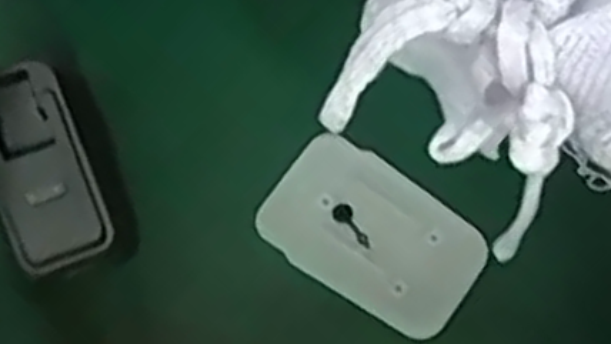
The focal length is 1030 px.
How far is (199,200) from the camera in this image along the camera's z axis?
345 mm

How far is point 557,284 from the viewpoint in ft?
1.066

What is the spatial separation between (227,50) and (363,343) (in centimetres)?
10.8

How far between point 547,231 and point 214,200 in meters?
0.110

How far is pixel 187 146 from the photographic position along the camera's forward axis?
0.348m

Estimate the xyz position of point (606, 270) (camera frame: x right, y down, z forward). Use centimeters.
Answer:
(9.3, 3.1, 32.0)

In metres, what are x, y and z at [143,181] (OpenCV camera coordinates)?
(-0.054, 0.003, 0.345)

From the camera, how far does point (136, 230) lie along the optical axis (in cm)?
34.1

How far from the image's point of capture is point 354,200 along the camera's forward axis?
1.124ft

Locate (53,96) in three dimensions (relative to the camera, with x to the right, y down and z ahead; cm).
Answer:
(-7.7, -2.3, 31.7)

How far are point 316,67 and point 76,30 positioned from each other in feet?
0.271

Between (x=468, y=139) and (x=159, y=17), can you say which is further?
(x=159, y=17)

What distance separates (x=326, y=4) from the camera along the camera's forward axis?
1.146 feet

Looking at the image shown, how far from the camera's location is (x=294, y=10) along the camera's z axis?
0.351m

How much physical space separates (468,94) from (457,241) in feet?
0.358

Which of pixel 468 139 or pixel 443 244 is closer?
pixel 468 139

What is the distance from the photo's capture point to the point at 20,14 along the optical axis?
14.11 inches

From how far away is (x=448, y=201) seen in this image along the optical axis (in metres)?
0.346

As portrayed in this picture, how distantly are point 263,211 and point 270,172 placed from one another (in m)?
0.016

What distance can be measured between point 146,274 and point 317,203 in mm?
61

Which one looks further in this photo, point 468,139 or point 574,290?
point 574,290
